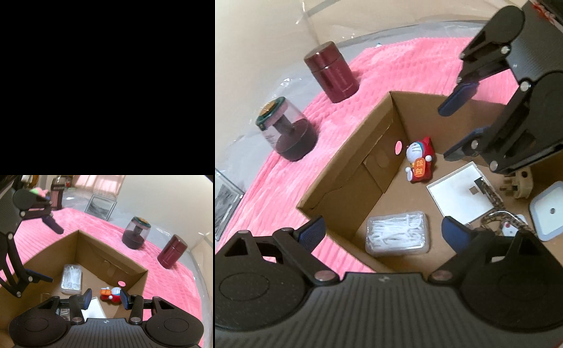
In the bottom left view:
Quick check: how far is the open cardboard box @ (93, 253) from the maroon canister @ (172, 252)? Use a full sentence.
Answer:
The segment joining the open cardboard box @ (93, 253) and the maroon canister @ (172, 252) has a length of 43.9 centimeters.
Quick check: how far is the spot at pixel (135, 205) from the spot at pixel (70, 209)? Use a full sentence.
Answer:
The segment joining the spot at pixel (135, 205) and the spot at pixel (70, 209) has a length of 78.9 centimeters.
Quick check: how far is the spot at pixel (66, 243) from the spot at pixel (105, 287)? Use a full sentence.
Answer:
The segment joining the spot at pixel (66, 243) and the spot at pixel (105, 287) has a length of 17.4 centimeters.
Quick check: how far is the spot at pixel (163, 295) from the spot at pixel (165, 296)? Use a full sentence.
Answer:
The segment joining the spot at pixel (163, 295) and the spot at pixel (165, 296) has a length of 1.4 centimeters.
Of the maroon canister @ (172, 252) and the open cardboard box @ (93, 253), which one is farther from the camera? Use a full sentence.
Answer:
Depth comparison of the open cardboard box @ (93, 253) and the maroon canister @ (172, 252): the farther is the maroon canister.
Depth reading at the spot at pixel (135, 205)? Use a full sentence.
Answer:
The z-distance from the camera to the spot at pixel (135, 205) is 101.7 centimeters.
